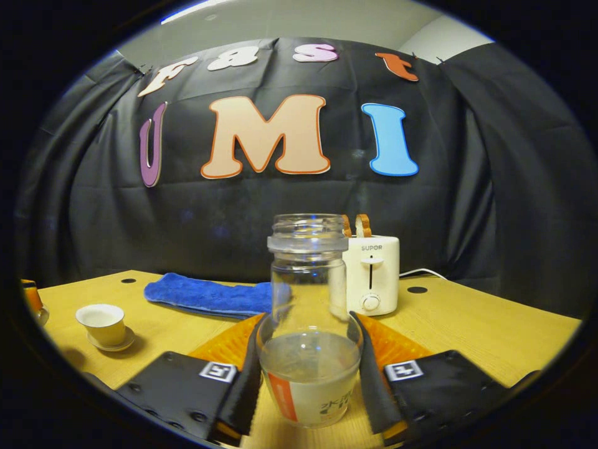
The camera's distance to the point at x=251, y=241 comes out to 57.9 cm.
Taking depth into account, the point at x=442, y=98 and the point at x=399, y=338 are 100.5 cm apart.
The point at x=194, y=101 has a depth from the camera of 54.6 cm.
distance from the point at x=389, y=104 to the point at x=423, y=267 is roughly 67.0 cm
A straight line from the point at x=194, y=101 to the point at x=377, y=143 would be 69.6 cm long.
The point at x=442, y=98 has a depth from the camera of 52.8 cm.
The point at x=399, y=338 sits 8.6 cm from the camera.
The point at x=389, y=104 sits 54.9 cm from the camera.
